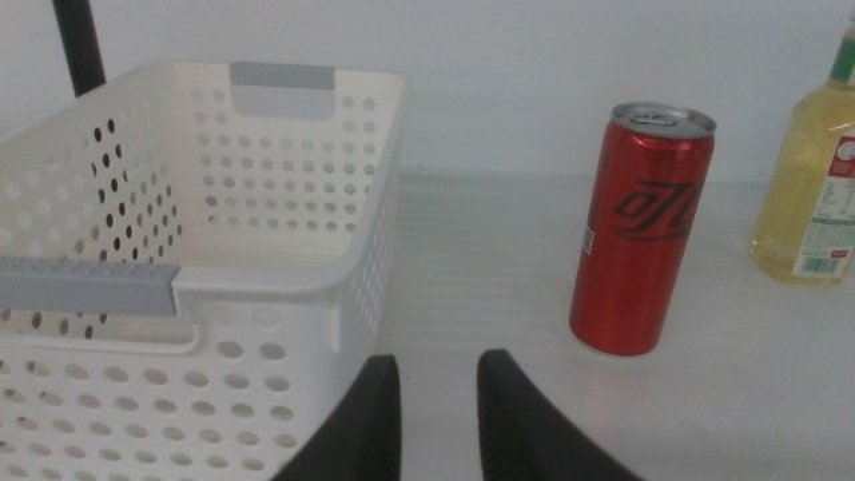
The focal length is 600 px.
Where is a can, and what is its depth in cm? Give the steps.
Pixel: (639, 234)
Edge pixels: (614, 354), (666, 105)
Span in pixels = √((666 - 614)² + (354 - 105)²) = 254 px
Actual span ≈ 14.9 cm
Distance = focal length × actual span / span in pixels = 600 × 14.9 / 254 = 35.2 cm
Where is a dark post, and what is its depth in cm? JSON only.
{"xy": [78, 43], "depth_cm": 39.3}
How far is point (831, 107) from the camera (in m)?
0.408
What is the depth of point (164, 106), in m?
0.419
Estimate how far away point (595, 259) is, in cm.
35.0
